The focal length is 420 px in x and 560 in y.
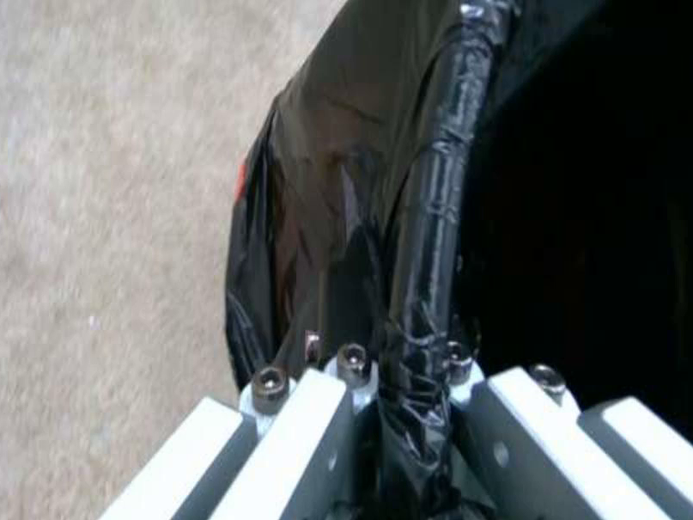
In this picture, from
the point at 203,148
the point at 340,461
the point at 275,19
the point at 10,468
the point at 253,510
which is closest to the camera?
the point at 253,510

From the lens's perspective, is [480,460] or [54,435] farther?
[54,435]

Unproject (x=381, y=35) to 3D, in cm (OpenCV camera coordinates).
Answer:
(1.0, -4.7, 11.7)

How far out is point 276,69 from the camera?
50.0 centimetres

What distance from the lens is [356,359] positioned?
3.75 inches

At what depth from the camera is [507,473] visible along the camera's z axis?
3.13 inches

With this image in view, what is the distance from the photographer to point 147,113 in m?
0.432

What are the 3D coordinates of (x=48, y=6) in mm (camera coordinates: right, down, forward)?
(-310, -198, 423)

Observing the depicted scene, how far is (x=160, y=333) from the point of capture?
0.386 metres

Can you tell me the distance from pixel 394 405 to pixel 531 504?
27 millimetres

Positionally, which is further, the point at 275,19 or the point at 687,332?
the point at 275,19

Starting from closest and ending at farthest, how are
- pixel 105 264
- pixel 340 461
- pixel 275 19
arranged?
pixel 340 461
pixel 105 264
pixel 275 19

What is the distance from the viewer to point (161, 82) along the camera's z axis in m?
0.446

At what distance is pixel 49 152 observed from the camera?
389mm

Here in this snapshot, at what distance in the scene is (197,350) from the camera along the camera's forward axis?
1.293 feet

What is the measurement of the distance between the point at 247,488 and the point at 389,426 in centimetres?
3.2

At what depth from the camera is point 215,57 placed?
47.5 centimetres

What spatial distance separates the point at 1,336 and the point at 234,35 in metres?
0.329

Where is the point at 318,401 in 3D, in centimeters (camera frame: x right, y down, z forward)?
(-0.5, 2.0, 8.0)

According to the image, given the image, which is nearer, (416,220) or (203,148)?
(416,220)

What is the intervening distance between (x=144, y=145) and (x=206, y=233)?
0.306 ft

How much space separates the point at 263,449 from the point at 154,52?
47.1cm

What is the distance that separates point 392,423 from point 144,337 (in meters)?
0.356
